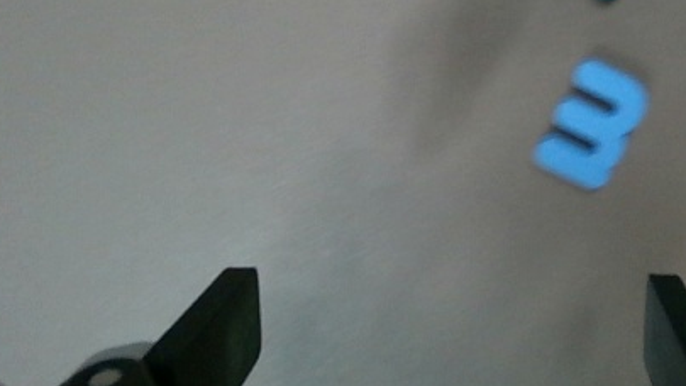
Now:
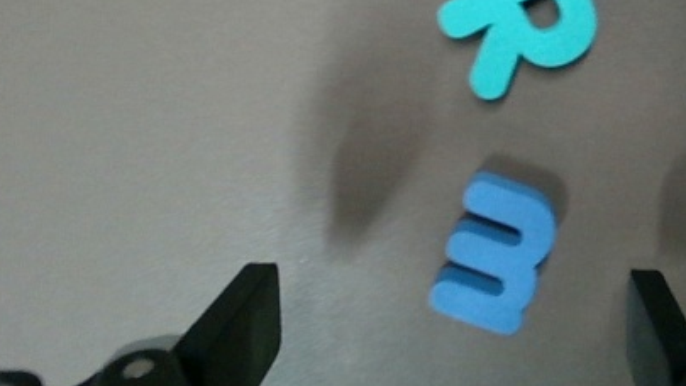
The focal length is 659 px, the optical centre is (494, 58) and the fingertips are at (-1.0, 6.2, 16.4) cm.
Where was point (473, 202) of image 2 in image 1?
[580, 79]
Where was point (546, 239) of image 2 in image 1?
[636, 115]
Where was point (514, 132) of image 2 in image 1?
[621, 27]
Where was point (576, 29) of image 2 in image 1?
out of view
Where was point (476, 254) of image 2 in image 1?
[577, 121]
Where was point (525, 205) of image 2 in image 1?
[623, 86]
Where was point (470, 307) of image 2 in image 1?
[567, 163]
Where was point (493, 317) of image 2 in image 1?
[586, 173]
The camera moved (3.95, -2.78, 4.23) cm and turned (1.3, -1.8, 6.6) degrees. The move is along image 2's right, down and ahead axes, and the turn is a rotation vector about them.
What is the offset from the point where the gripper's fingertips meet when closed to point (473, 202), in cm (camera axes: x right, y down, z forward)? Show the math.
Same point in image 1: (580, 79)
Lens distortion: small
Corrected for the turn = (580, 79) rotated by (-1.3, 1.8, -6.6) degrees = (604, 83)
Parallax in x = 604 − 473 = 131 px
Pixels from centre = 604 − 494 = 110 px
Depth = (focal length × move right − pixels from centre × move ahead) ÷ parallax = (659 × 3.95 − 110 × 4.23) ÷ 131 = (2603.05 − 465.3) ÷ 131 = 2137.75 ÷ 131 = 16.3 cm
Right of the camera = (x − centre x) × depth ÷ focal length = (473 − 494) × 16.3 ÷ 659 = -0.5 cm
Down from the camera = (y − centre y) × depth ÷ focal length = (202 − 58) × 16.3 ÷ 659 = 3.6 cm
From the fingertips = (right, down, depth) − fingertips = (-0.5, 3.6, 16.3) − (-1.0, 6.2, 16.4) = (0.5, -2.6, -0.1) cm
Between the fingers? no
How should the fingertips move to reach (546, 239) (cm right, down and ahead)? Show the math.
Same point in image 1: (636, 115)
Lens distortion: small
Corrected for the turn = (636, 115) rotated by (-1.3, 1.8, -6.6) degrees = (665, 112)
Parallax in y = 112 − 239 = -127 px
Pixels from centre = 112 − 58 = 54 px
Depth = (focal length × move down − pixels from centre × move ahead) ÷ parallax = (659 × (-2.78) − 54 × 4.23) ÷ (-127) = (-1832.02 − 228.42) ÷ (-127) = -2060.44 ÷ (-127) = 16.2 cm
Right of the camera = (x − centre x) × depth ÷ focal length = (546 − 494) × 16.2 ÷ 659 = 1.3 cm
Down from the camera = (y − centre y) × depth ÷ focal length = (239 − 58) × 16.2 ÷ 659 = 4.4 cm
From the fingertips = (right, down, depth) − fingertips = (1.3, 4.4, 16.2) − (-1.0, 6.2, 16.4) = (2.3, -1.8, -0.2) cm
Between the fingers? maybe
